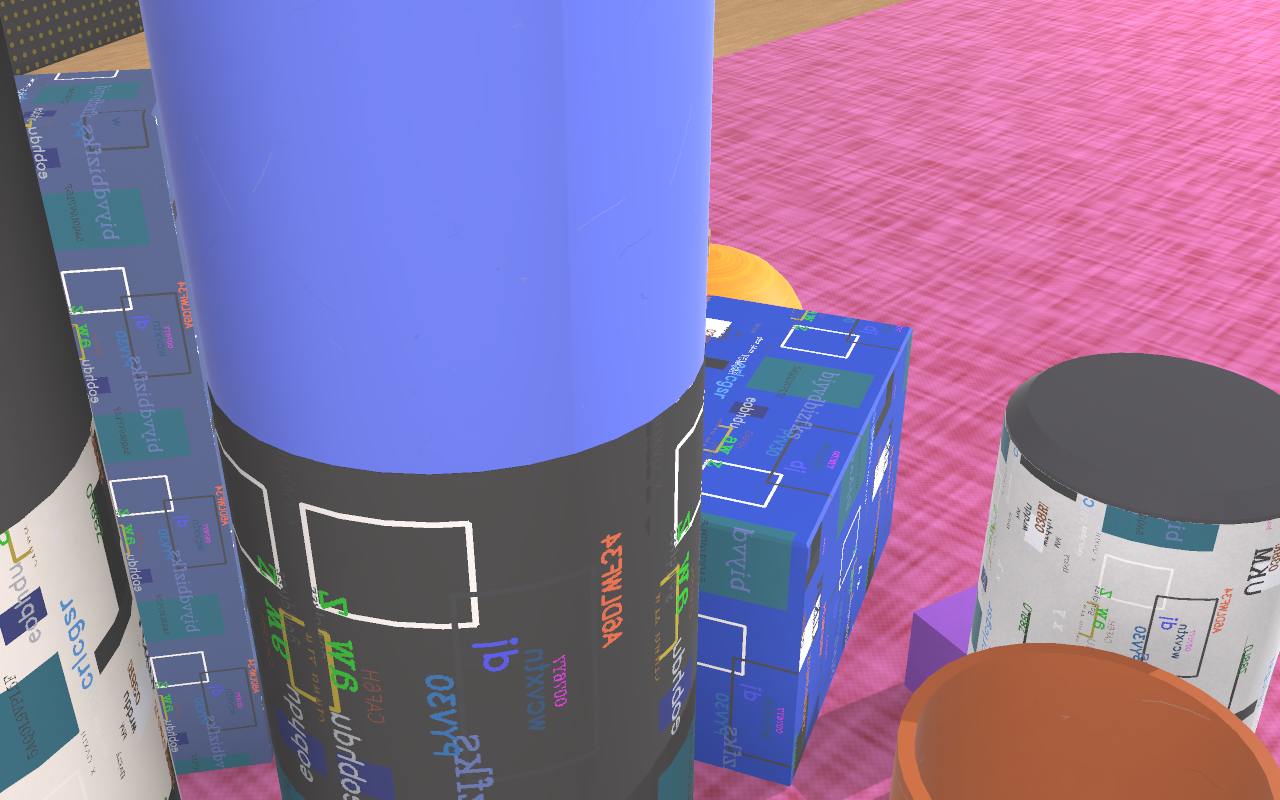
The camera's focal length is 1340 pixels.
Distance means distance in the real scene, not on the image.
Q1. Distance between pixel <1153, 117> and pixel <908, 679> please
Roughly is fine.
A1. About 59 cm, straight-line.

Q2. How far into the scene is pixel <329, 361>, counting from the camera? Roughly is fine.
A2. 20 cm from the camera.

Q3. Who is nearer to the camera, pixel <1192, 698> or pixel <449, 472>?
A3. pixel <449, 472>

